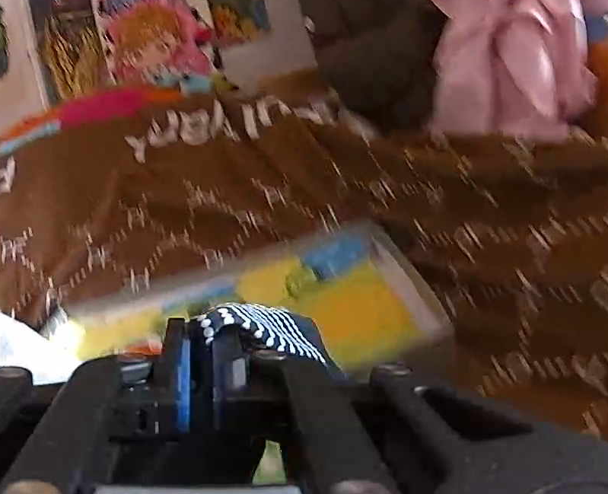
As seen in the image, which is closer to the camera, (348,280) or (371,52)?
(348,280)

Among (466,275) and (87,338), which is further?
(87,338)

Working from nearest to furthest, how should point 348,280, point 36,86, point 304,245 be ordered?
point 348,280, point 304,245, point 36,86

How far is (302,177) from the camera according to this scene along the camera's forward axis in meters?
0.684

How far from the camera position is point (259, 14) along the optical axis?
1180 millimetres

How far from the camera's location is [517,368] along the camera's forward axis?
0.344 metres

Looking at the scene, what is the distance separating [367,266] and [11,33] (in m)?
1.029

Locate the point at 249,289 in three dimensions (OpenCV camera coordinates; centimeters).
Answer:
(-5.5, 4.4, 57.9)

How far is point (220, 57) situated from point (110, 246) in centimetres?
66.4

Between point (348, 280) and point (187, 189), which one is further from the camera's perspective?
point (187, 189)

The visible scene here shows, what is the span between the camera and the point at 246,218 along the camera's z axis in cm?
65.5

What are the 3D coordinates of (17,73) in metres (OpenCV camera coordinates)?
(-0.644, -0.394, 1.125)

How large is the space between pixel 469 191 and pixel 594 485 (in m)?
0.454

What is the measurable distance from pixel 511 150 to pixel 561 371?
9.25 inches

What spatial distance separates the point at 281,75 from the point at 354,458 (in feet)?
3.982

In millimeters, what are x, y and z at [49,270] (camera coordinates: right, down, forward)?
(-311, 33, 649)

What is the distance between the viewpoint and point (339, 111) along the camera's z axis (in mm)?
937

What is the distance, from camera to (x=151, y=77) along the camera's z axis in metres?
1.178

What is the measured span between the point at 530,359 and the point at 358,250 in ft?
0.872

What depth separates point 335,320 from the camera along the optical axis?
49.2cm

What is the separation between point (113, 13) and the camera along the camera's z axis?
1121 mm

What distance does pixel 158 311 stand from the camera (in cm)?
58.1

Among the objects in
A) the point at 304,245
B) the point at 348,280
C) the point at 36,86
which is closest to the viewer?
the point at 348,280
